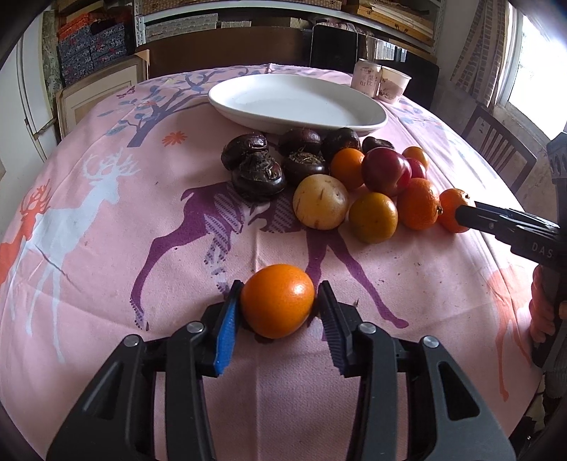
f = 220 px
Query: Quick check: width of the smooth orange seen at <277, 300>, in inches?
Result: 1.5
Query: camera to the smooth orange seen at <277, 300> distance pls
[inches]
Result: 3.7
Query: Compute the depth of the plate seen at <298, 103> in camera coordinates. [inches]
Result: 11.8
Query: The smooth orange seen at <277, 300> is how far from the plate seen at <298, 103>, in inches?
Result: 12.3
